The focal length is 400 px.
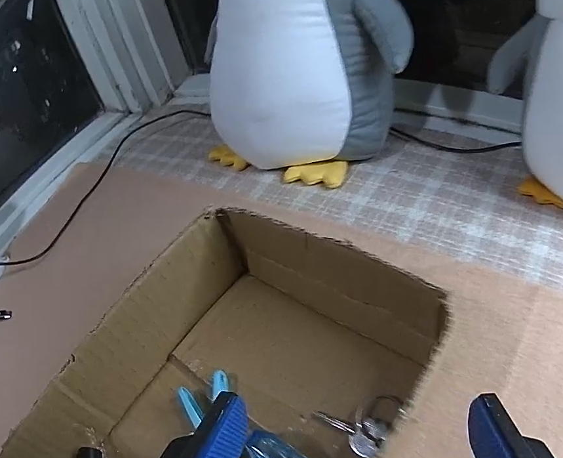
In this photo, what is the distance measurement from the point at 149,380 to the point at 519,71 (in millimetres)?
340

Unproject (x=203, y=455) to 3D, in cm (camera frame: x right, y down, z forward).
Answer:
(-2.0, 5.0, 8.1)

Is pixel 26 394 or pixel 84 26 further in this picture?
pixel 84 26

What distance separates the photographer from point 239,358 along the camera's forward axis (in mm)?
238

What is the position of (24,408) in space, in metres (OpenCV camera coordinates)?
(-0.228, 0.136, 0.270)

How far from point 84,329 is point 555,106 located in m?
0.395

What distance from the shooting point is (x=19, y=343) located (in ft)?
1.072

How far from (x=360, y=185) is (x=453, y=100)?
142 millimetres

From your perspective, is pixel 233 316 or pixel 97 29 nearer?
pixel 233 316

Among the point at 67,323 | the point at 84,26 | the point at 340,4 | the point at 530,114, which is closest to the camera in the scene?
the point at 530,114

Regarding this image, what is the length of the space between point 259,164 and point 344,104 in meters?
0.100

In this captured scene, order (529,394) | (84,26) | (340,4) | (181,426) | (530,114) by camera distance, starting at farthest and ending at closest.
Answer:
(84,26) → (340,4) → (530,114) → (181,426) → (529,394)

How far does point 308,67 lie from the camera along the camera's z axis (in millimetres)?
301

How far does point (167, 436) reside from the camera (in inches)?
8.54

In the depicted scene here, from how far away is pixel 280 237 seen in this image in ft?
0.766

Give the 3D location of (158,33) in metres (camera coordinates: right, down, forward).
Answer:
(-0.195, -0.296, 0.544)

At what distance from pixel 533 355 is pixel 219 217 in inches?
8.23

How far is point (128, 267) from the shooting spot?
0.345 meters

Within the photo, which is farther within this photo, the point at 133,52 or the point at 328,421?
the point at 133,52

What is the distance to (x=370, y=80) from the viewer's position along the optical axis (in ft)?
1.030

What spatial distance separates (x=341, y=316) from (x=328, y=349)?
0.021m

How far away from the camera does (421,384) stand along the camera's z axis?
137mm

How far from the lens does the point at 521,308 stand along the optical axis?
212 millimetres
